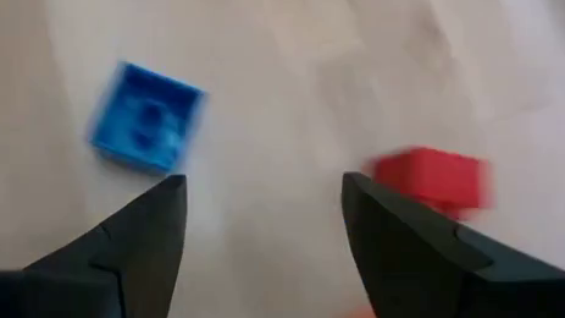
Viewed from the camera, which direction does the blue block at [142, 136] move if it trades places with the red block at [435, 175]: right or left?
=> right
Does dragging the blue block at [142, 136] rightward take it away from the middle of the image?
=> no
Which side edge, left or right, could the red block at [435, 175] reach with the shorter sideways trip?
=> right
